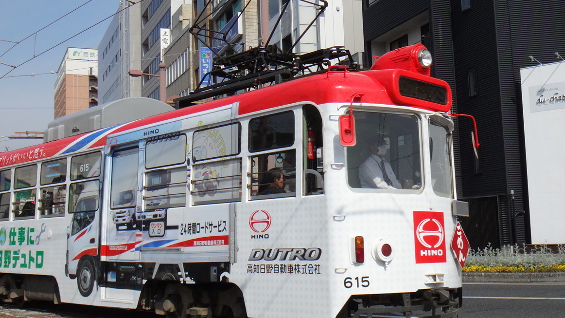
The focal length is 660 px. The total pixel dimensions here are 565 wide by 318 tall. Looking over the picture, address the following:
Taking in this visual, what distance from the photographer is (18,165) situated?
12750 mm

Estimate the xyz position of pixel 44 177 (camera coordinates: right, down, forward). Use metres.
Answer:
(-4.10, 0.31, 11.97)

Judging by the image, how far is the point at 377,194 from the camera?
703 cm

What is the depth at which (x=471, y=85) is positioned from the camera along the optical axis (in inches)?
1011

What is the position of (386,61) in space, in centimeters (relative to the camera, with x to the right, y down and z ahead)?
(129, -121, 817)

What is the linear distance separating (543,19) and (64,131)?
19.6 meters

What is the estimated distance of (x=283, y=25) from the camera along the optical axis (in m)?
35.6

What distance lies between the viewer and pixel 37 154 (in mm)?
12156

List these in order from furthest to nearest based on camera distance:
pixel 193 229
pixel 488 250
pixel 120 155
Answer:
pixel 488 250
pixel 120 155
pixel 193 229

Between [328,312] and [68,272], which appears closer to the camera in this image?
[328,312]

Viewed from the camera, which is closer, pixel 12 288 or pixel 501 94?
pixel 12 288

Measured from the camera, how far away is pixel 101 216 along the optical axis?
10198 millimetres

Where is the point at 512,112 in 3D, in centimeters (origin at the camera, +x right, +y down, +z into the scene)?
(864, -173, 2429)

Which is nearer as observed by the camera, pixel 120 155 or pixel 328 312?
pixel 328 312

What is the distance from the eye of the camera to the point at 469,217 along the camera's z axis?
25224 mm

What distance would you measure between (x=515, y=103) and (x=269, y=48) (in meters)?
17.7

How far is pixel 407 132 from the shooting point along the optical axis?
7484 mm

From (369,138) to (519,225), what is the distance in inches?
721

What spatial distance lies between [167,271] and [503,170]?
18.1 m

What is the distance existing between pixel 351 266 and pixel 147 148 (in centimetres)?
389

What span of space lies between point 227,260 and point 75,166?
14.1 ft

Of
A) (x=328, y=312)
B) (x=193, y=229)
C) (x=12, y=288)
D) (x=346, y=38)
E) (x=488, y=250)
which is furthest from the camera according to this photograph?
(x=346, y=38)

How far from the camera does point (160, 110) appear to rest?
41.1ft
